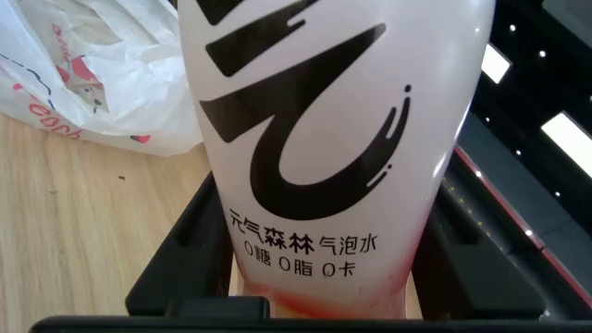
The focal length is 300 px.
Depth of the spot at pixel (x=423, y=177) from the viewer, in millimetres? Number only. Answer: 67
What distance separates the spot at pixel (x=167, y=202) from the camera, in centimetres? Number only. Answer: 30.1
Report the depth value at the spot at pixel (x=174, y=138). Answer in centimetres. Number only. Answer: 25.7
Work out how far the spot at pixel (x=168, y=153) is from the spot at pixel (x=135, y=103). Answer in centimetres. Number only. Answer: 9.9
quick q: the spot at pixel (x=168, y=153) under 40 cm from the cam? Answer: Yes
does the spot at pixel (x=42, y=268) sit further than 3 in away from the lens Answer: Yes
